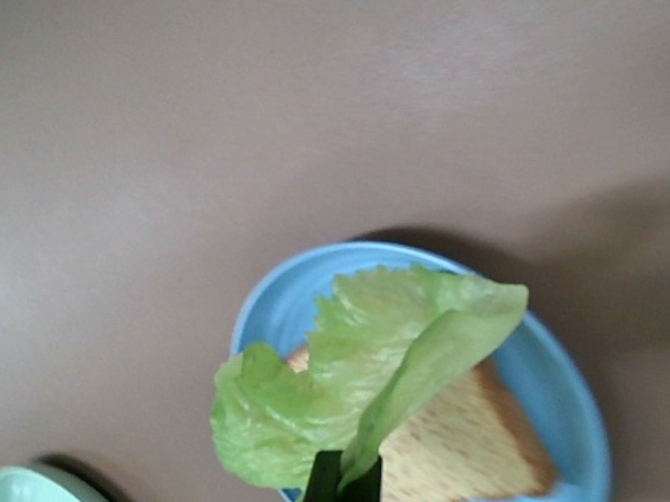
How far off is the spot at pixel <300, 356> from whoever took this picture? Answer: The camera is 12.2 inches from the spot at pixel <300, 356>.
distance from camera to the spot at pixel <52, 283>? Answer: The spot at pixel <52, 283> sits about 17.8 inches away.
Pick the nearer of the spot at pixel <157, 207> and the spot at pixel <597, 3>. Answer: The spot at pixel <597, 3> is closest.
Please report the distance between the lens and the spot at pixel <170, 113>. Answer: 13.4 inches from the camera.
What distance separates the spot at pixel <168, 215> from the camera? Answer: The depth is 14.5 inches.
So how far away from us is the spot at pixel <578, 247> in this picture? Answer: The spot at pixel <578, 247> sits about 9.8 inches away.
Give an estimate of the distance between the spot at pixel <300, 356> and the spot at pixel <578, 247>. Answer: I'd say 5.8 inches.
